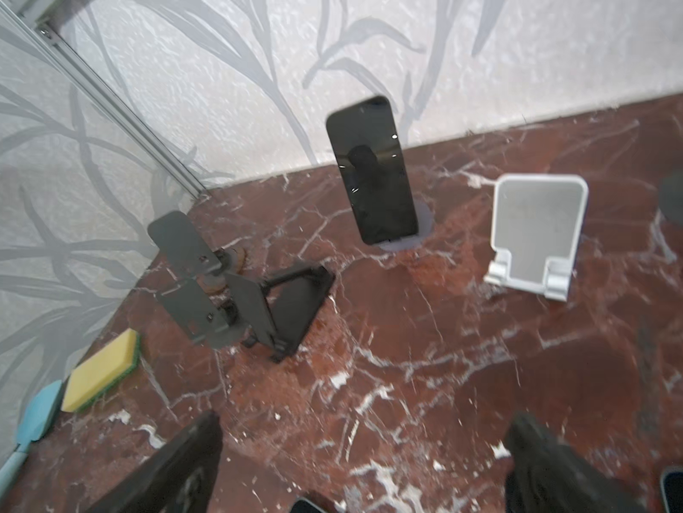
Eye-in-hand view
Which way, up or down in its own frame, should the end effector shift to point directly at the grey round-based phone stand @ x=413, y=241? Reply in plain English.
To aim directly at the grey round-based phone stand @ x=413, y=241, the end effector must shift, in its own frame, down.
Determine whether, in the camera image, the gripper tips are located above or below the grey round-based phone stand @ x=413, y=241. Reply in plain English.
In the camera image, the gripper tips are below the grey round-based phone stand @ x=413, y=241.
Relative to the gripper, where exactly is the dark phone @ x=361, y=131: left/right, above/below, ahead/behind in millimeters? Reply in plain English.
For the jaws to reach the dark phone @ x=361, y=131, they need to travel 4 millimeters right, 63 millimeters up and 262 millimeters forward.
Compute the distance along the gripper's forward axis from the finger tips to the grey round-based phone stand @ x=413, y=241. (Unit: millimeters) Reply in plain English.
Counting only the direction the gripper points, the grey round-based phone stand @ x=413, y=241 is ahead of the jaw tips by 280 millimeters.
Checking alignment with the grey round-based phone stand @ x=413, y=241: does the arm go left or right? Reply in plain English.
Relative to the gripper, the grey round-based phone stand @ x=413, y=241 is on the right.
